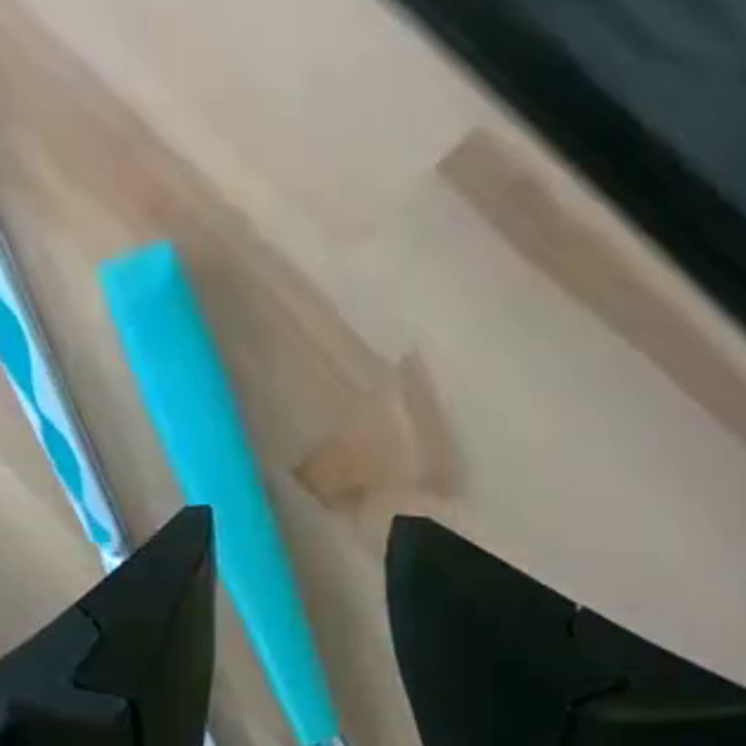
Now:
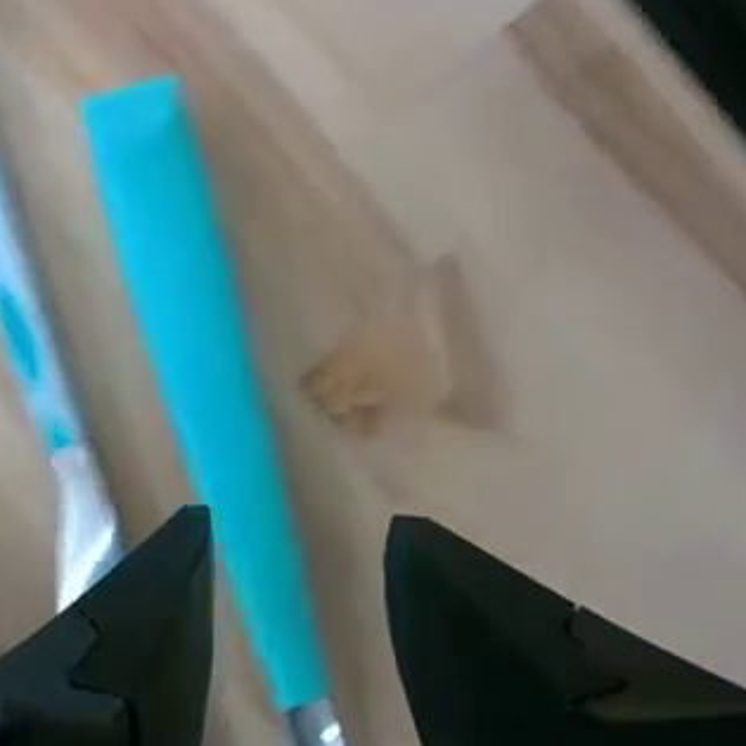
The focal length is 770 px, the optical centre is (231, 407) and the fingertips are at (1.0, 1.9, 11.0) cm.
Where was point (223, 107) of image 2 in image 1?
[213, 254]
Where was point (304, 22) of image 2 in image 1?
[272, 179]
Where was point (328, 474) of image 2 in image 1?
[324, 545]
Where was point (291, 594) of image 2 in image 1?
[303, 651]
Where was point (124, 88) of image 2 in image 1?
[132, 254]
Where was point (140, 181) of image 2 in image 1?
[151, 325]
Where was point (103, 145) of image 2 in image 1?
[119, 300]
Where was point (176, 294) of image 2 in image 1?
[187, 413]
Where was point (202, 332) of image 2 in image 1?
[210, 441]
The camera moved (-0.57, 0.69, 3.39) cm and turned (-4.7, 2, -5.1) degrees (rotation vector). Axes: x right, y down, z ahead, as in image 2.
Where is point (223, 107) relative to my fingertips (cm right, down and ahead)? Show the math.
In image 1: (213, 254)
Lens distortion: small
Corrected for the turn = (213, 254) rotated by (4.7, -2, 5.1) degrees = (202, 185)
Parallax in y = 185 - 107 = 78 px
Pixels from centre = 185 - 407 = -222 px
Depth = (focal length · move down - pixels from centre · move ahead) / parallax = (770 · 0.69 - (-222) · 3.39) / 78 = (531.3 - (-752.58)) / 78 = 1283.88 / 78 = 16.5 cm
Right of the camera = (x - centre x) · depth / focal length = (223 - 231) · 16.5 / 770 = -0.2 cm
Down from the camera = (y - centre y) · depth / focal length = (107 - 407) · 16.5 / 770 = -6.4 cm
From the fingertips = (right, down, depth) - fingertips = (-0.2, -6.4, 16.5) - (1.0, 1.9, 11.0) = (-1.2, -8.3, 5.5) cm
Would closing now pinch that exact spot? no
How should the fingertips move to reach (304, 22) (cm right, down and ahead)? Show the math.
In image 1: (272, 179)
Lens distortion: small
Corrected for the turn = (272, 179) rotated by (4.7, -2, 5.1) degrees = (269, 112)
Parallax in y = 112 - 22 = 90 px
Pixels from centre = 112 - 407 = -295 px
Depth = (focal length · move down - pixels from centre · move ahead) / parallax = (770 · 0.69 - (-295) · 3.39) / 90 = (531.3 - (-1000.05)) / 90 = 1531.35 / 90 = 17.0 cm
Right of the camera = (x - centre x) · depth / focal length = (304 - 231) · 17.0 / 770 = 1.6 cm
Down from the camera = (y - centre y) · depth / focal length = (22 - 407) · 17.0 / 770 = -8.5 cm
From the fingertips = (right, down, depth) - fingertips = (1.6, -8.5, 17.0) - (1.0, 1.9, 11.0) = (0.6, -10.4, 6.0) cm
Would closing now pinch that exact spot? no
